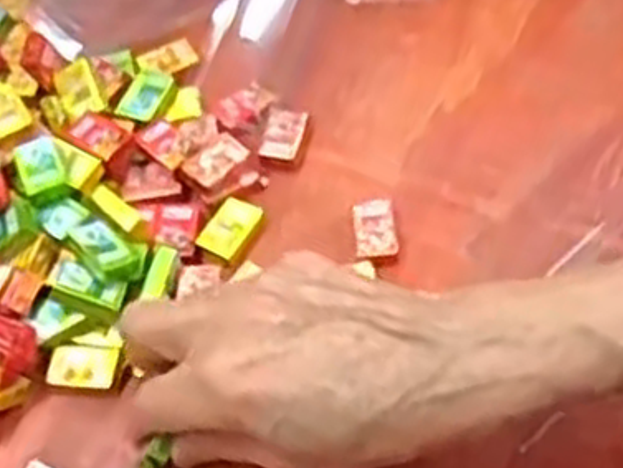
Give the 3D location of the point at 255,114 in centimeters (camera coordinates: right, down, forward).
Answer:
(-2.4, -5.1, 48.9)

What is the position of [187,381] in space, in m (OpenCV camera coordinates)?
(-0.039, 0.046, 0.362)

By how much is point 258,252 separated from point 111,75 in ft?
0.360

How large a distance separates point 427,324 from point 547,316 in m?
0.038

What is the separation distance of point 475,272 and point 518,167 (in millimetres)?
53

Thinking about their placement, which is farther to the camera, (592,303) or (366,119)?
(366,119)

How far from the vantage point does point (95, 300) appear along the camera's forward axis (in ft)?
1.409

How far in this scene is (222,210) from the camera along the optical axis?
18.26 inches

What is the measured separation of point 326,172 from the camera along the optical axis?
47.9 cm

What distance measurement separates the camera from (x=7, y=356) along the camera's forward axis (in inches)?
16.53

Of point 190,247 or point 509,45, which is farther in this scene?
point 509,45

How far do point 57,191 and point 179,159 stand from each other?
0.050m

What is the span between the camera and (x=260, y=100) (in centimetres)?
49.7

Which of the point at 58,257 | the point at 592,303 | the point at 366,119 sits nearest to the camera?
the point at 592,303

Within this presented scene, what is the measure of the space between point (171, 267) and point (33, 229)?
5.3 cm

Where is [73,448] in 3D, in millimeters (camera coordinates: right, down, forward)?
(-86, 78, 421)

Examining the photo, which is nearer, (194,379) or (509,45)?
(194,379)

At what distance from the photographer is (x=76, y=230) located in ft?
1.443

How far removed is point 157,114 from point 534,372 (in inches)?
8.59

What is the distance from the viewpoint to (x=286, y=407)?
1.146ft

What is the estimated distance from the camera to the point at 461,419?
34.6 cm

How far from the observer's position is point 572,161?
0.472 meters

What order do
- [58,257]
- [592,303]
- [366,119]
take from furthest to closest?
[366,119], [58,257], [592,303]
